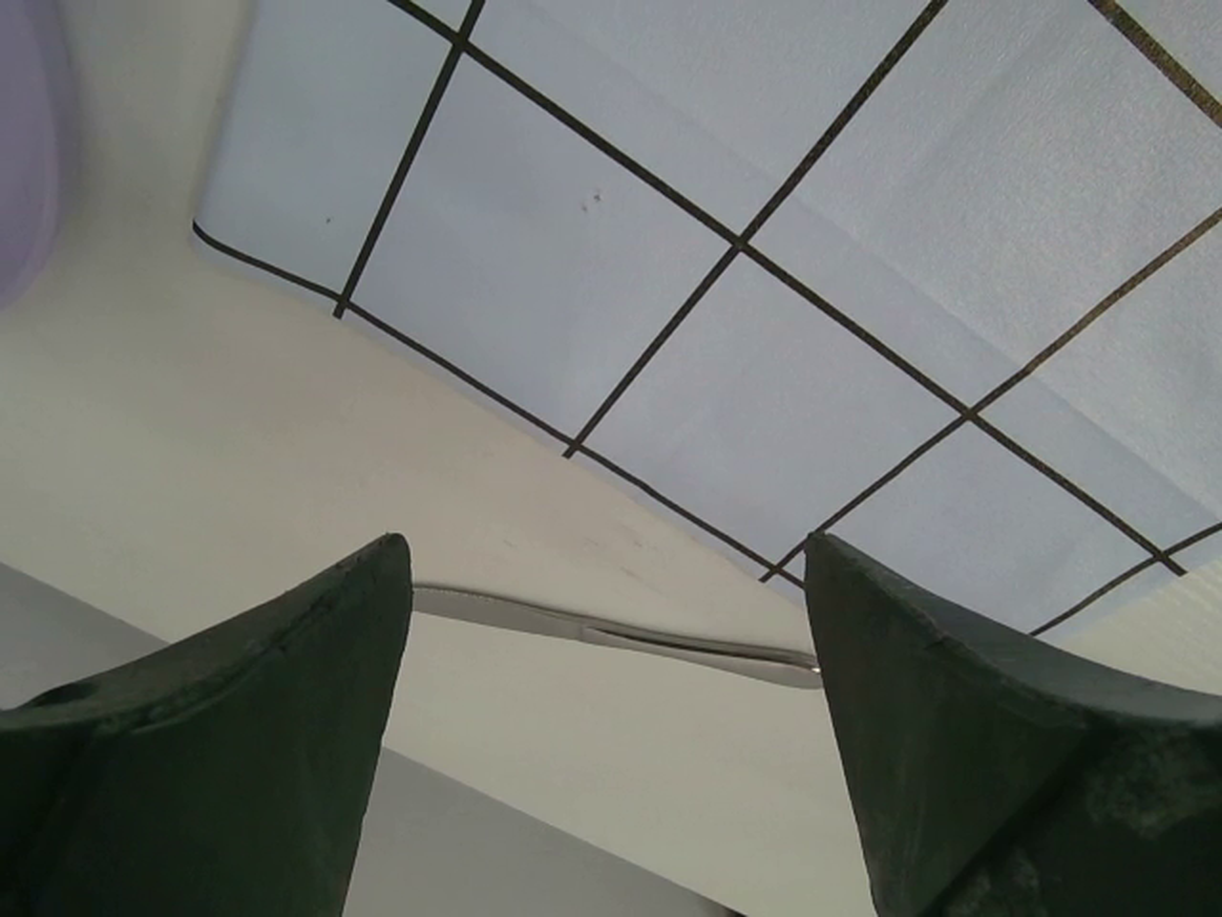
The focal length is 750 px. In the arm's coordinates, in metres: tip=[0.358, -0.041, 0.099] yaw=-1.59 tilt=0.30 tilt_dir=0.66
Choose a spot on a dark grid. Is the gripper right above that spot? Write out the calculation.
Dark grid: pixel (461, 39)
Spot straight below the gripper: (663, 353)
Error right in the picture ≈ -0.050 m
Error up in the picture ≈ 0.080 m
Picture right, in the arm's axes = (cos(yaw), sin(yaw)) = (cos(-1.59), sin(-1.59)) = (-0.019, -1.000)
Picture up, in the arm's axes = (-sin(yaw), cos(yaw)) = (1.000, -0.019)
Move = error right · picture right + error up · picture up = -0.050 · (-0.019, -1.000) + 0.080 · (1.000, -0.019) = (0.081, 0.048) m
Goal = tip + move = (0.358, -0.041) + (0.081, 0.048) = (0.439, 0.007) m
Distance to move = √(0.081² + 0.048²) = 0.094 m
Lined up (within 0.02 m)? 0.094 ≥ 0.02, so no
